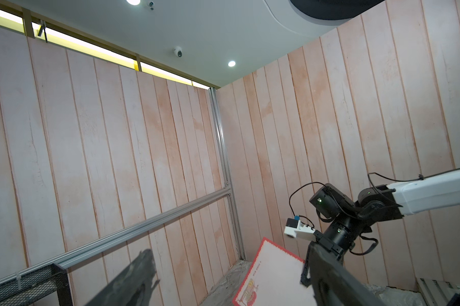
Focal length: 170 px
<question>Is the red-bordered sheet located at x=273, y=270 further left than the gripper is? Return a boolean.</question>
<answer>false</answer>
<question>Please report the distance between the lens and the red-bordered sheet located at x=273, y=270.</question>
<answer>It's roughly 42.5cm from the lens.</answer>
<question>Given the wrist camera frame, should the end effector be moved up or down to point directly at the red-bordered sheet located at x=273, y=270?</question>
<answer>Down, toward the red-bordered sheet located at x=273, y=270.</answer>
